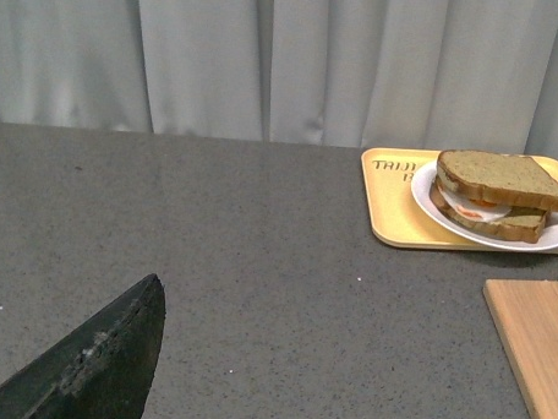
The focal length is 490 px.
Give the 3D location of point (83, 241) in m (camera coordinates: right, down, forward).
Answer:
(-0.216, 0.036, 0.561)

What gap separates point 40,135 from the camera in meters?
0.782

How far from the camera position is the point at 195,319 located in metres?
0.461

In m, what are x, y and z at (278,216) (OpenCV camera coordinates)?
(0.000, 0.008, 0.604)

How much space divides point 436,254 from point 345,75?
299mm

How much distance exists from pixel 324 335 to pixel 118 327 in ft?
1.238

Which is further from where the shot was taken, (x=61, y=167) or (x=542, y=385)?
(x=61, y=167)

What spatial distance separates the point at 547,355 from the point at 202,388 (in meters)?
0.294

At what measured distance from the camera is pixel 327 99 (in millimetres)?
729

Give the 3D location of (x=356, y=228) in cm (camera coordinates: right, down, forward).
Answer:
(9.4, 2.3, 58.6)

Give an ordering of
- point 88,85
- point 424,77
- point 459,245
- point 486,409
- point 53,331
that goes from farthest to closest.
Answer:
point 88,85, point 424,77, point 459,245, point 53,331, point 486,409

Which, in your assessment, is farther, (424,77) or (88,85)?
(88,85)

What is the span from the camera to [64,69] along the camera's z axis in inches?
29.70

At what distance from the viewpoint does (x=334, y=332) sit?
1.455 ft

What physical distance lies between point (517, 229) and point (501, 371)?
18.4 centimetres

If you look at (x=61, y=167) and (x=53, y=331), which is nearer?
(x=53, y=331)

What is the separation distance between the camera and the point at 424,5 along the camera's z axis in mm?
616

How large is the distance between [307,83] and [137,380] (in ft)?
2.163

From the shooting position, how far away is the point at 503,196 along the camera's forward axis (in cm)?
52.4

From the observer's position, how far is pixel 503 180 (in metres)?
0.541

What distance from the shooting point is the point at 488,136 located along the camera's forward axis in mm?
725

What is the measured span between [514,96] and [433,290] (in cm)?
36.4

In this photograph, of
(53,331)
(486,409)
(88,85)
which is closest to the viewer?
(486,409)
